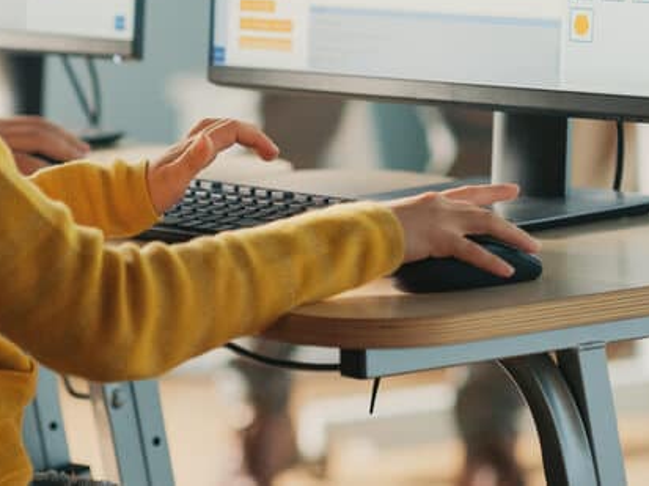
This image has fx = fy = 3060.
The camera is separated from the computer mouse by 2.05 meters.
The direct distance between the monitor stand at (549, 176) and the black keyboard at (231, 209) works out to 0.28 meters.
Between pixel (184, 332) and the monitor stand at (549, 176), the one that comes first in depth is pixel (184, 332).
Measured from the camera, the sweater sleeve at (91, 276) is 1.94 meters away.
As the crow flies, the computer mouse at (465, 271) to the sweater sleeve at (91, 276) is 0.27 meters.
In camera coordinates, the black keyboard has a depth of 2.25 meters.
